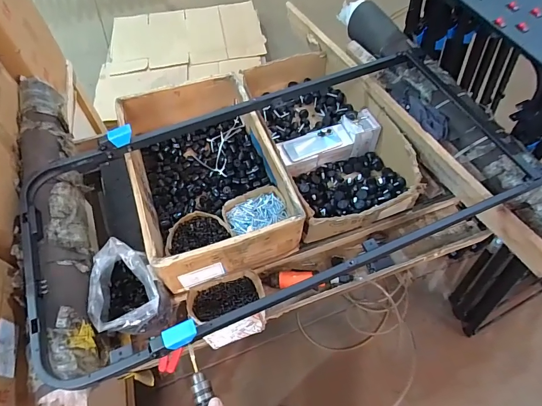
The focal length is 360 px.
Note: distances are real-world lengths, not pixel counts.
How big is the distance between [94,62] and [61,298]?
2222 millimetres

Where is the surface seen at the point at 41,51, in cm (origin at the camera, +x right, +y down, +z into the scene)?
(-72.7, -48.1, 112.8)

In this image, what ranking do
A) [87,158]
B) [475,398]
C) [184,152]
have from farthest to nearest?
[475,398]
[184,152]
[87,158]

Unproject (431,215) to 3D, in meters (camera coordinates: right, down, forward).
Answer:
(0.464, 0.037, 1.041)

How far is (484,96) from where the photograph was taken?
165.4 centimetres

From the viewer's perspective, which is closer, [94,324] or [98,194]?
[94,324]

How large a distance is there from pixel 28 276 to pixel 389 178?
0.88 m

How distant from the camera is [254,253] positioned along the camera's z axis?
822mm

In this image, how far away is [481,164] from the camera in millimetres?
909

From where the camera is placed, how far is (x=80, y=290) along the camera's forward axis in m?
0.72

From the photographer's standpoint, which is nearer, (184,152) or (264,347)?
(184,152)

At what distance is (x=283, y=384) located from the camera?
142.2 centimetres

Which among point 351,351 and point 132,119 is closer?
point 132,119

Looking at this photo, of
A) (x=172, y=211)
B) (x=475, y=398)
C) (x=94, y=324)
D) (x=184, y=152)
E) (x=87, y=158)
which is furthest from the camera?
(x=475, y=398)

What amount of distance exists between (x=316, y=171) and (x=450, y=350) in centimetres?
95.9

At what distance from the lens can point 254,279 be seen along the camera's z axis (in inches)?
33.95

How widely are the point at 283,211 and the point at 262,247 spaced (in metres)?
0.12

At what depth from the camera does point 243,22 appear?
7.976 feet

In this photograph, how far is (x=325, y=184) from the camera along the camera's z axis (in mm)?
1016

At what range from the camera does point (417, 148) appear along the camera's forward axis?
3.185 ft

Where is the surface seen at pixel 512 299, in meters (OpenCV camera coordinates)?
(1.026, 0.409, 1.530)

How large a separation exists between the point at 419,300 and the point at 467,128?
878 mm

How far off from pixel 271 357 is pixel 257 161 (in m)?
0.86
